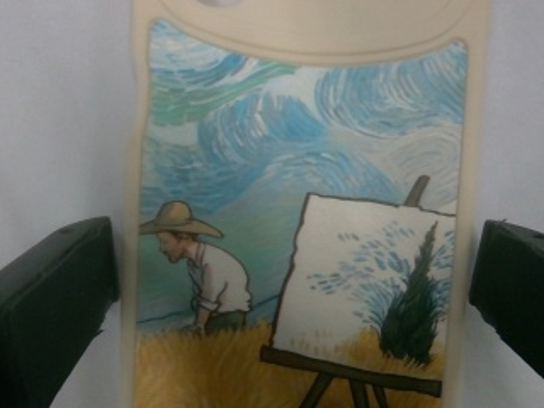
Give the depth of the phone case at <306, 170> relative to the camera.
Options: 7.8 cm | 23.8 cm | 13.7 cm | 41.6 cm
7.8 cm

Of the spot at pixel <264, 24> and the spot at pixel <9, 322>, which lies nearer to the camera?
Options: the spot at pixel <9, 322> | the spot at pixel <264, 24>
the spot at pixel <9, 322>

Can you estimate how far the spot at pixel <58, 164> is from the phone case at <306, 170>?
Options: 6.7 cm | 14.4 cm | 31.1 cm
6.7 cm

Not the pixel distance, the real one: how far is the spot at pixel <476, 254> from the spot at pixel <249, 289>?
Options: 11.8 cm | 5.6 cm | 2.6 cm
5.6 cm

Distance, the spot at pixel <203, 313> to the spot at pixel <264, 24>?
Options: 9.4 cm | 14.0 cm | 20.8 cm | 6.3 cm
6.3 cm

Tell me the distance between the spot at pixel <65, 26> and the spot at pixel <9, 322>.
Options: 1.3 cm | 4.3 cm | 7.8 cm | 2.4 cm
7.8 cm

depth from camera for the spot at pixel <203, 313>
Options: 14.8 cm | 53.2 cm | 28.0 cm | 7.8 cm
7.8 cm

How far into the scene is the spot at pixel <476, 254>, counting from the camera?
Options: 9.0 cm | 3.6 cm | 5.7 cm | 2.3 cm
9.0 cm

